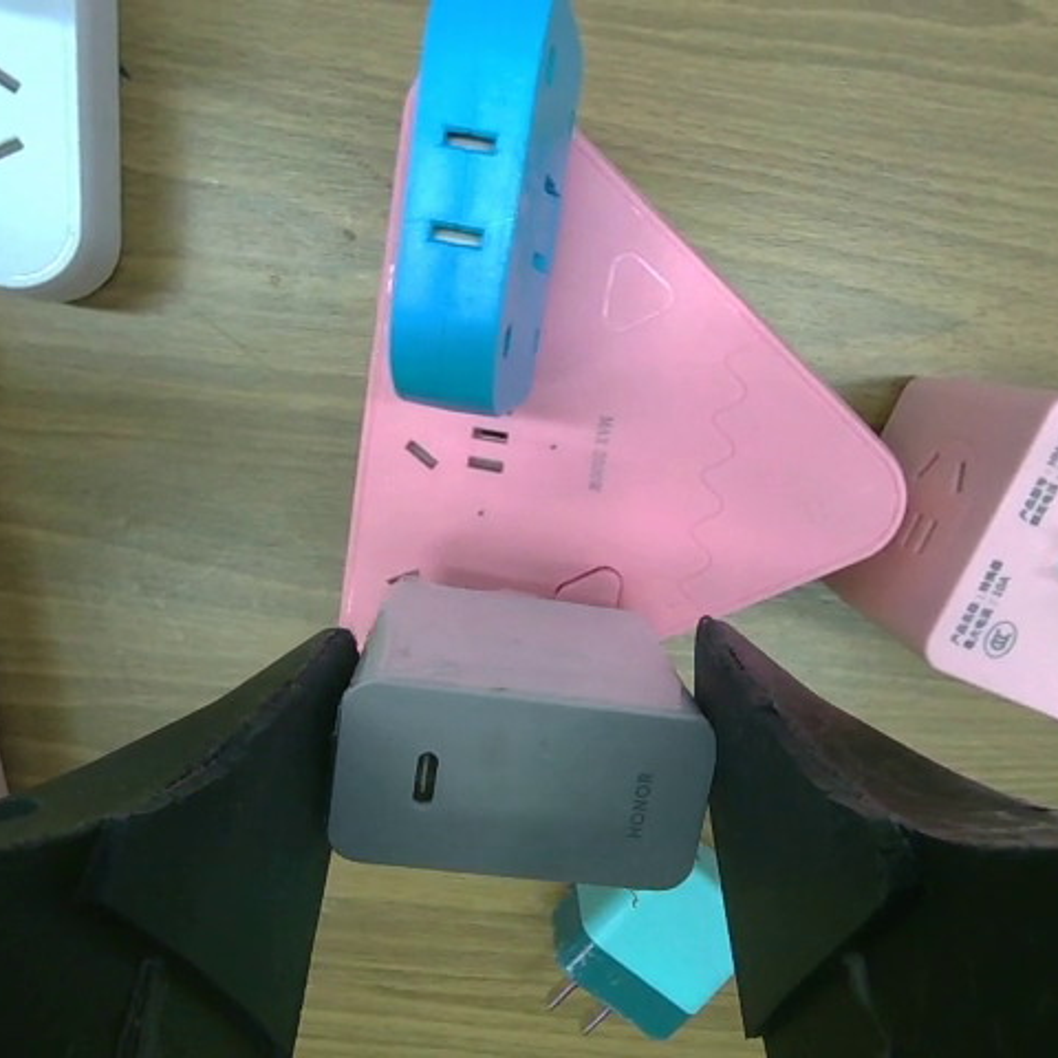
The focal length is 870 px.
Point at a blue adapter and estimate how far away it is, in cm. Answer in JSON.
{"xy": [488, 199], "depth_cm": 12.0}
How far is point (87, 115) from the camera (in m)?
0.17
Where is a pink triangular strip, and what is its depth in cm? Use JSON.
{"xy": [708, 463], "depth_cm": 17.9}
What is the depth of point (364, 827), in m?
0.12
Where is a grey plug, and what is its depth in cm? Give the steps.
Pixel: (521, 750)
Edge pixels: (337, 715), (714, 752)
Span in pixels = sqrt((714 - 337)**2 + (752 - 715)**2) = 379 px
True span ~ 5.4 cm
Distance = focal length * true span / span in pixels = 870 * 5.4 / 379 = 12.4 cm
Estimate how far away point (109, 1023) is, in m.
0.07
